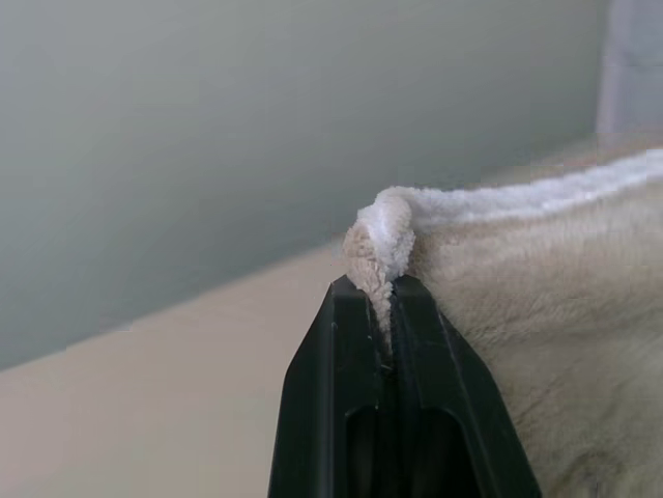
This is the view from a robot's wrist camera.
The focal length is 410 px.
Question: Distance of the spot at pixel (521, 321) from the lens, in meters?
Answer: About 0.094 m.

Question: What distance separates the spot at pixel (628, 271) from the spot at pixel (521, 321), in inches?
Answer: That's roughly 1.2 in.

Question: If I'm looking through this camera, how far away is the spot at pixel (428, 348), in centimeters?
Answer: The camera is 6.9 cm from the spot at pixel (428, 348).

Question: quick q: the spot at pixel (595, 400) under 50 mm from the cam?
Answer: No.

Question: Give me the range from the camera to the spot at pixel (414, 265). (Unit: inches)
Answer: Depth: 3.7 in.

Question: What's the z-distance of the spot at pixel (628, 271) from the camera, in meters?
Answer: Approximately 0.099 m.

